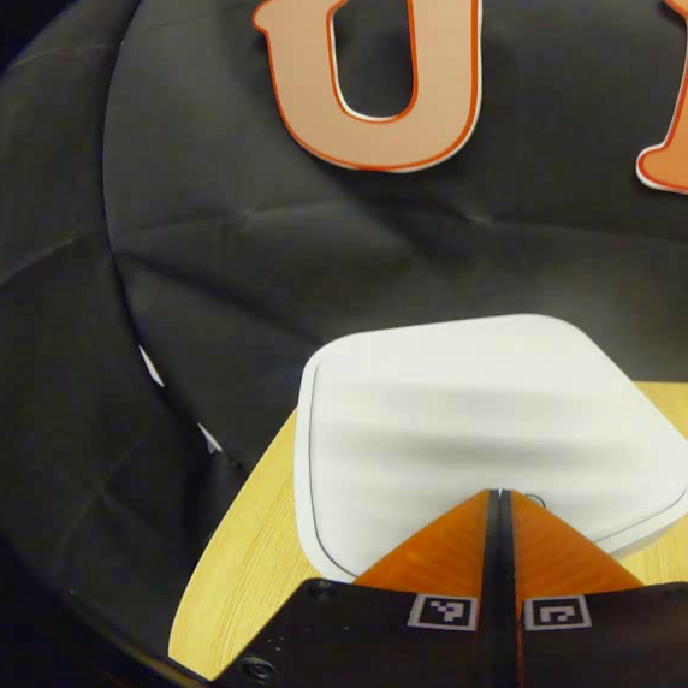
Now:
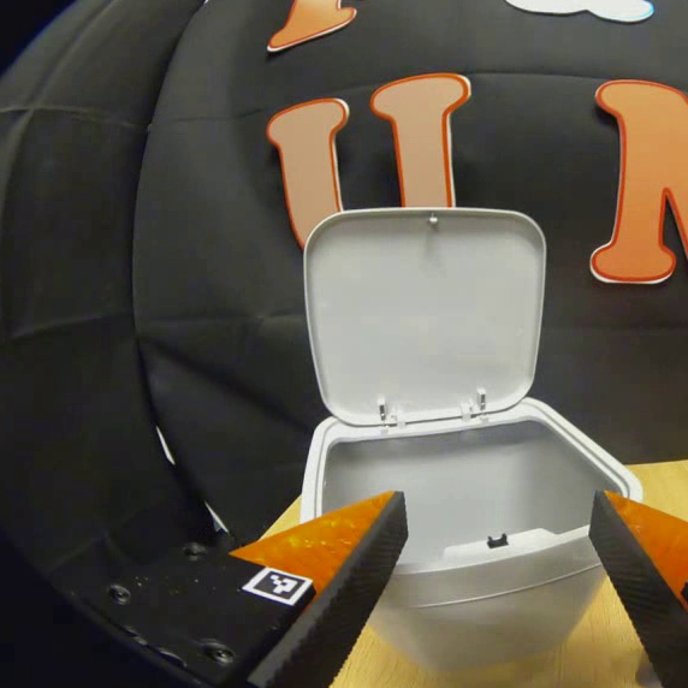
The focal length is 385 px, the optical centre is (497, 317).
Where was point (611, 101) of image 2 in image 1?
[680, 0]
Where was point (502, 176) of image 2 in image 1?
[540, 58]
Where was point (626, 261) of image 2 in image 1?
[676, 167]
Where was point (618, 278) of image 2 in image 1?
[665, 184]
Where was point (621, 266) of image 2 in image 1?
[670, 171]
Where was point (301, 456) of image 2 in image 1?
[294, 361]
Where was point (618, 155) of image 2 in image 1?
[684, 54]
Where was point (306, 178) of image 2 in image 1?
[296, 64]
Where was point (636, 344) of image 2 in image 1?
[671, 260]
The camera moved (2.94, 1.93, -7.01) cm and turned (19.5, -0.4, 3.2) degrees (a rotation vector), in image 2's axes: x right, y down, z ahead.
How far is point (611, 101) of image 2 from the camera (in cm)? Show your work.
In image 1: (680, 0)
Lens distortion: too large to triangulate
Depth by eye ≈ 42.9 cm
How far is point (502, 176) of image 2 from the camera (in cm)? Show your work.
In image 1: (540, 58)
Lens distortion: too large to triangulate
Depth by eye ≈ 47.6 cm
